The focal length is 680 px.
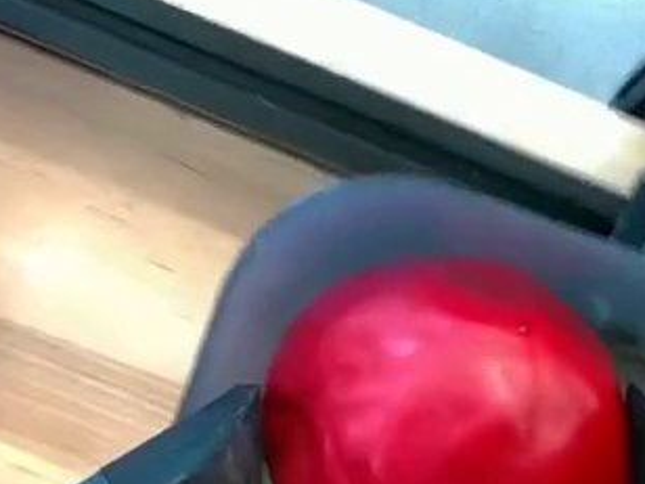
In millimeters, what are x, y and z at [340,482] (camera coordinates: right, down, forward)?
(3, 33, 90)

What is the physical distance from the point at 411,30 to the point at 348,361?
0.123 m

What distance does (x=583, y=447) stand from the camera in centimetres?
8.9

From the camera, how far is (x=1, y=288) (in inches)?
7.38

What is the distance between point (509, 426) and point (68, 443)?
5.31 inches

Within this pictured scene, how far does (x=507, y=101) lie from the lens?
179 mm

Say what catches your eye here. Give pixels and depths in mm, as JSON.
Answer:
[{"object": "tomato", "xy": [442, 451], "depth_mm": 89}]

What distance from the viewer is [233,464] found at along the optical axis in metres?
0.084

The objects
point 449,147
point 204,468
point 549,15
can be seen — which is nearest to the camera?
point 204,468

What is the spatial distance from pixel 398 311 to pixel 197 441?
0.033m

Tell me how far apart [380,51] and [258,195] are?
1.94 inches

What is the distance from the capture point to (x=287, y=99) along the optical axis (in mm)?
175

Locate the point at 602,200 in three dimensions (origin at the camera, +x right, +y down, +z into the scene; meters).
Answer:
(0.070, -0.011, 0.165)

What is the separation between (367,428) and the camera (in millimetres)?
90

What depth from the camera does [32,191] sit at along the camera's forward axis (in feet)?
0.621

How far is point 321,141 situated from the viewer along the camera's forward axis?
0.560 feet

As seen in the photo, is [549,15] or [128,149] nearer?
[128,149]
